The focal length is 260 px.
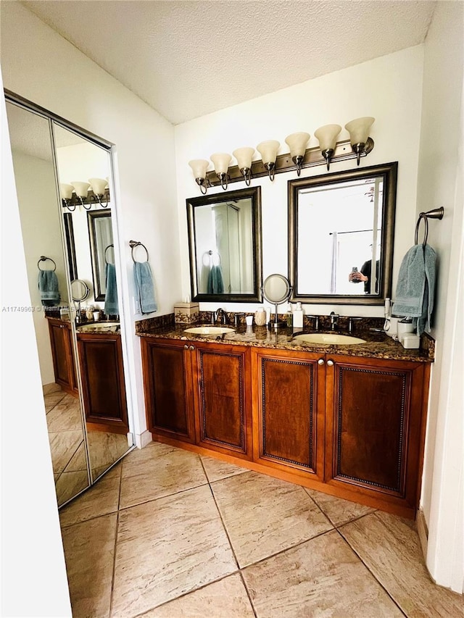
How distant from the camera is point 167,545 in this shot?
133 cm

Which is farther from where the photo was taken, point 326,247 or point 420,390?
point 326,247

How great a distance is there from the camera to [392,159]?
1.74 m

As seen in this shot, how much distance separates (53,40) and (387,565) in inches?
125

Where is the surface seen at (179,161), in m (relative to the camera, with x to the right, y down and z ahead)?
(-0.48, -1.35, 2.42)

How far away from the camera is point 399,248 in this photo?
69.9 inches

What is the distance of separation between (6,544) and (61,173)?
1.68 m

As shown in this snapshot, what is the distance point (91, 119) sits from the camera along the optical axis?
171 centimetres

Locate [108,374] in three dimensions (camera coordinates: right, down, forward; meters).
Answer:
(-0.89, 0.48, 1.91)

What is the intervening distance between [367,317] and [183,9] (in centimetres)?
210

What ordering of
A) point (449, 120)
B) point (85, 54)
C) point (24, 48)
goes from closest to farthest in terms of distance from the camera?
point (449, 120) < point (24, 48) < point (85, 54)

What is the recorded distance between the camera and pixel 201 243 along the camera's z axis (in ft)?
7.91

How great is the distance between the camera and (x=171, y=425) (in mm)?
2094

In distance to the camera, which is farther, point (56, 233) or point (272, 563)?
point (56, 233)

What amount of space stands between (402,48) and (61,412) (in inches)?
118

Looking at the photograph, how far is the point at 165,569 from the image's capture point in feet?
4.01

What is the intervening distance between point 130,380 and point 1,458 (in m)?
1.34

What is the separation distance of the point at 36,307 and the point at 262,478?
172cm

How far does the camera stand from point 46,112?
4.78 feet

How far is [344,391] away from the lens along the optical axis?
4.89ft

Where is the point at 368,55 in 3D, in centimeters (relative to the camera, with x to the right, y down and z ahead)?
(87, -161, 168)

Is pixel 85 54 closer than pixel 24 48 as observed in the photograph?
No

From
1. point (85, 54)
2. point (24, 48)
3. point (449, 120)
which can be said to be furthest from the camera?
point (85, 54)
